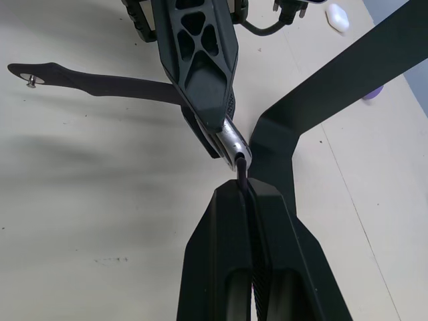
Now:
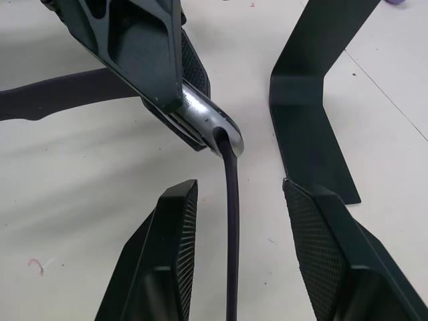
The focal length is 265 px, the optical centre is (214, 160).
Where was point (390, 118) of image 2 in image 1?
[337, 188]
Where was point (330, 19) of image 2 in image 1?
[324, 92]
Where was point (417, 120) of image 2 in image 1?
[356, 197]
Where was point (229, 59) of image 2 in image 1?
hidden
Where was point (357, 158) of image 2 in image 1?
[305, 212]
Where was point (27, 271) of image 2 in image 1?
out of view
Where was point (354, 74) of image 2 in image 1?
[320, 141]
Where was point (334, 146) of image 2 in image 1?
[291, 195]
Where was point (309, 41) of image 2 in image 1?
[302, 102]
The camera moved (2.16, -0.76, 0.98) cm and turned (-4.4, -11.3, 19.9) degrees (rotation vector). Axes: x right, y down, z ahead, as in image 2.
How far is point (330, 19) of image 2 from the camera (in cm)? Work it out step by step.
Match in image 1: (324, 92)
Lens distortion: small
Corrected for the turn = (324, 92) rotated by (4.4, 11.3, -19.9) degrees = (356, 14)
Shift in x = 356 - 330 = 26 px
Pixels from centre = 356 - 214 = 142 px
Depth = (focal length * move right - pixels from centre * move ahead) / shift = (265 * 2.16 - 142 * 0.98) / 26 = (572.4 - 139.16) / 26 = 433.24 / 26 = 16.7 cm
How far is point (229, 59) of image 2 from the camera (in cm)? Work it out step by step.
Match in image 1: hidden, so can't triangulate
Depth ≈ 24.7 cm
